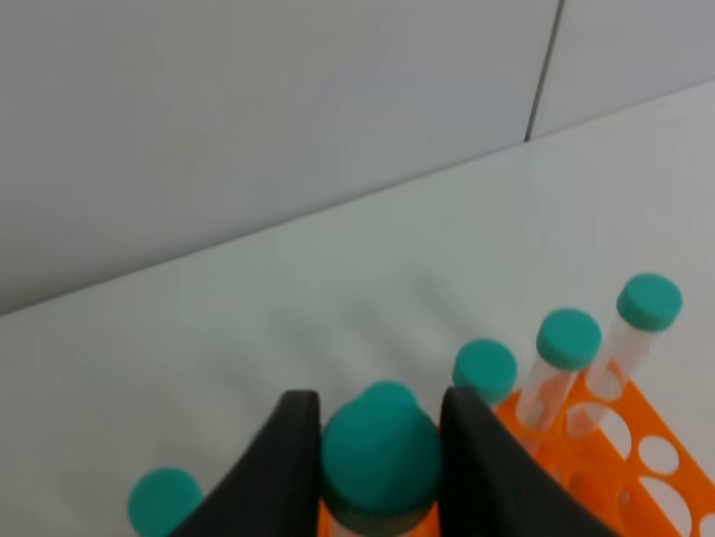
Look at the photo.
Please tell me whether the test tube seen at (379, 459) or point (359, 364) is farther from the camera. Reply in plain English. The more distant is point (359, 364).
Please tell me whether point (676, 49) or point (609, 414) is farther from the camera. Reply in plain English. The more distant is point (676, 49).
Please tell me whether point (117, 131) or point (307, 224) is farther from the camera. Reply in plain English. The more distant is point (307, 224).
